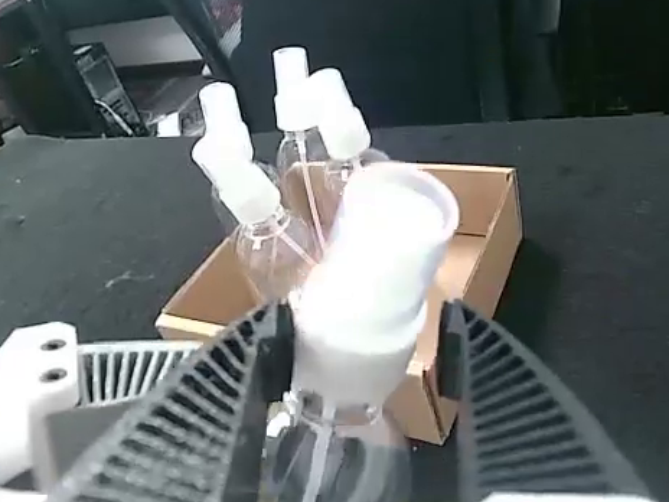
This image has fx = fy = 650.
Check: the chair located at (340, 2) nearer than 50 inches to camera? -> yes
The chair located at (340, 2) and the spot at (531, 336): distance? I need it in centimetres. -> I'd say 51 centimetres.
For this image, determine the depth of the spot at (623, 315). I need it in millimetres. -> Roughly 335 millimetres.
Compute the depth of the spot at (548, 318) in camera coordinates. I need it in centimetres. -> 35 centimetres.
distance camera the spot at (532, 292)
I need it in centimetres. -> Roughly 36 centimetres from the viewpoint.
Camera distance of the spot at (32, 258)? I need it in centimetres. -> Roughly 54 centimetres from the viewpoint.
